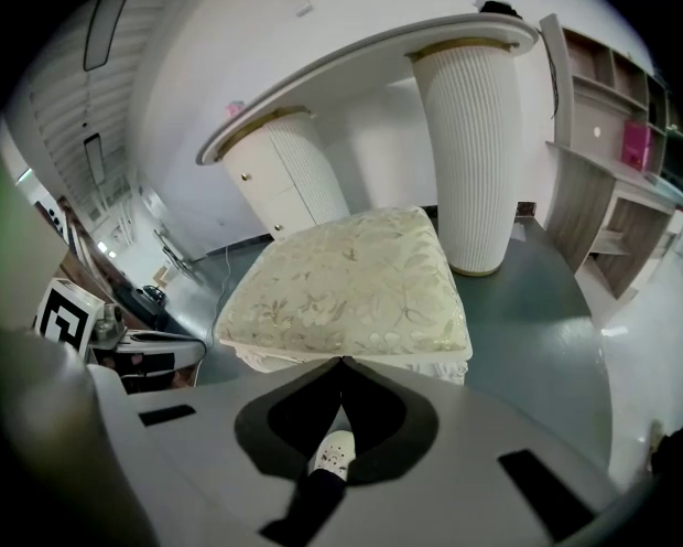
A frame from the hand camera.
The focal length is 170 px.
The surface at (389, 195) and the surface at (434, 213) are 28.1 centimetres apart.
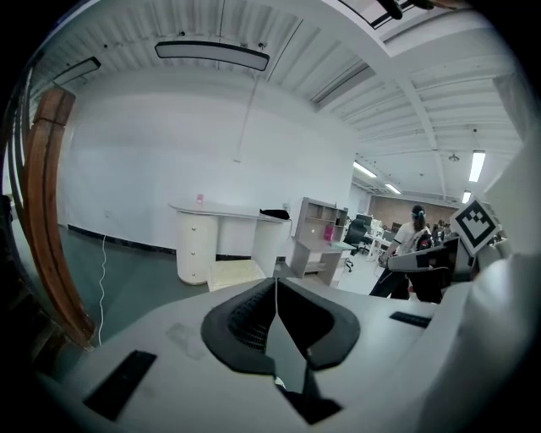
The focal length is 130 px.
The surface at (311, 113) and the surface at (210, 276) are 227.3 centimetres apart.
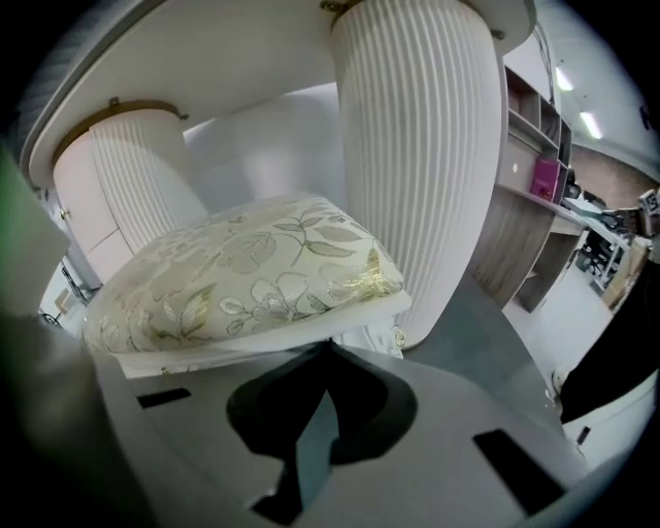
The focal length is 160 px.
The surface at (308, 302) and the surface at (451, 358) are 47.7 centimetres apart.
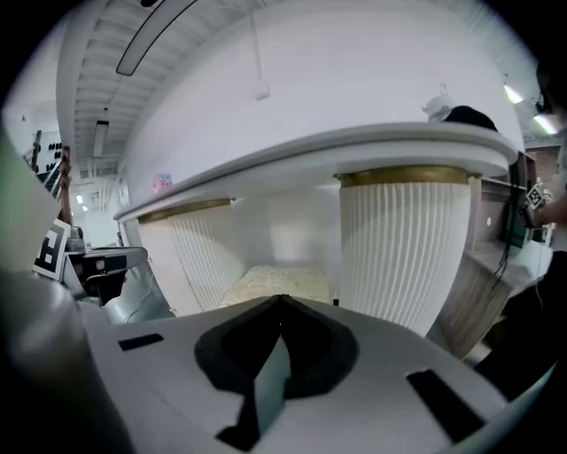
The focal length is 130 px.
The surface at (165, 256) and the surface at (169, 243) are 5.2 centimetres apart.
